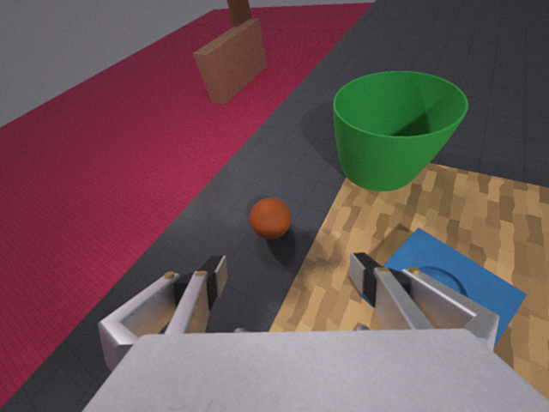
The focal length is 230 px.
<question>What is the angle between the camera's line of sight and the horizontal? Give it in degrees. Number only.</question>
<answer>52</answer>
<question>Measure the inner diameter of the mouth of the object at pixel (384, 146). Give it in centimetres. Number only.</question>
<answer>10.4</answer>
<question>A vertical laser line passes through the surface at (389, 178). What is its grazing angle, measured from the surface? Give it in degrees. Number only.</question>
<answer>12</answer>
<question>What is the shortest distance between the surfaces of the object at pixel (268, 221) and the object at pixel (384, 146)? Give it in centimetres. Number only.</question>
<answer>7.6</answer>
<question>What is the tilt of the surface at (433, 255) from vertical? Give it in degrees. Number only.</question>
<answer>90</answer>
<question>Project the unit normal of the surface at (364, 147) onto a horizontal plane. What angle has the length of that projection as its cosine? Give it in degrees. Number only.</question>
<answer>6</answer>
